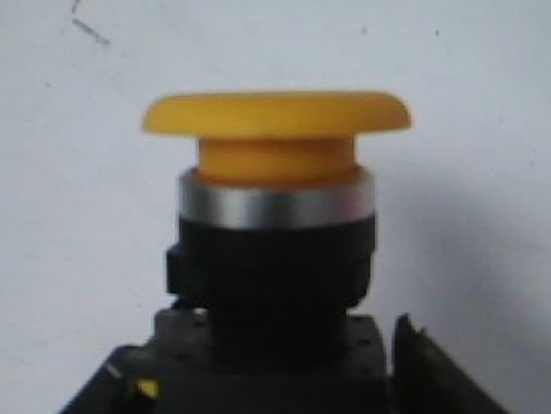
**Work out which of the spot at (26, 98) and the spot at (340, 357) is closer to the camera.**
The spot at (340, 357)

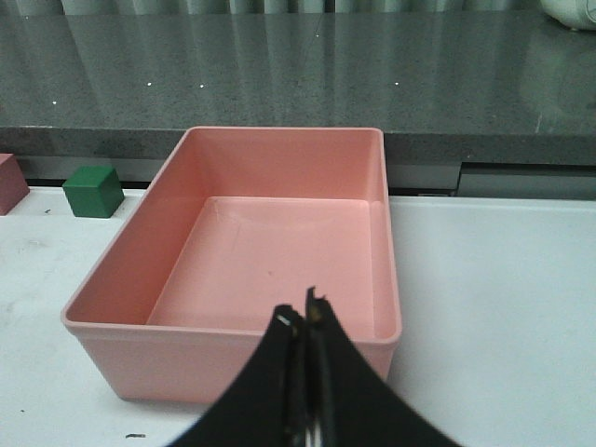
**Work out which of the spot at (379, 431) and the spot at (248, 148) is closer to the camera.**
The spot at (379, 431)

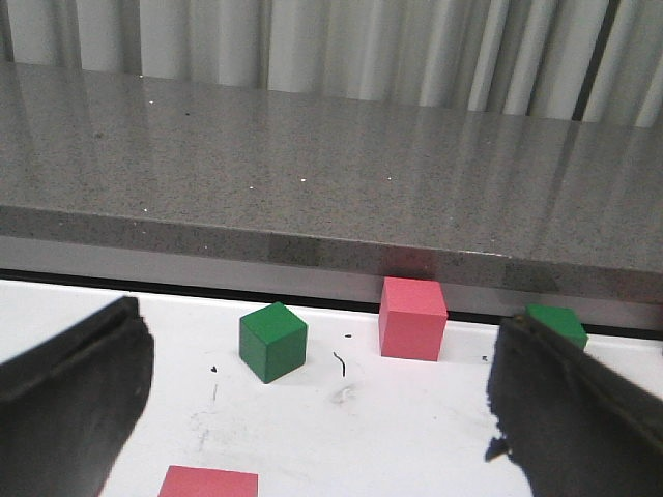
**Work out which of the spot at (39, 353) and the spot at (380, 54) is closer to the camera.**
The spot at (39, 353)

